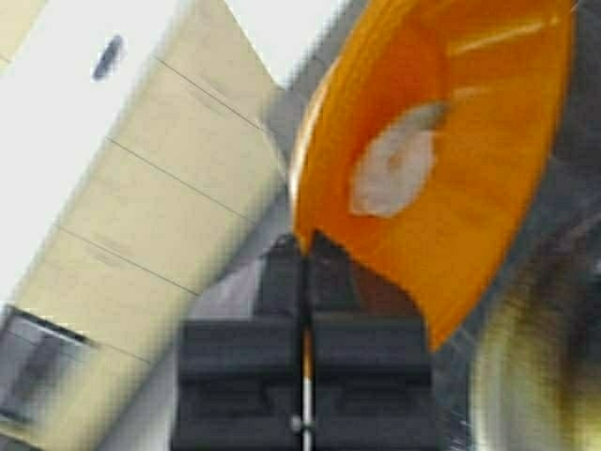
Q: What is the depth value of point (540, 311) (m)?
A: 0.350 metres
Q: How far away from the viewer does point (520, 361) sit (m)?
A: 0.345 metres
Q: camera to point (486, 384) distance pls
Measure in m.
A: 0.350 metres
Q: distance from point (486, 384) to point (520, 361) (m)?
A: 0.024 metres
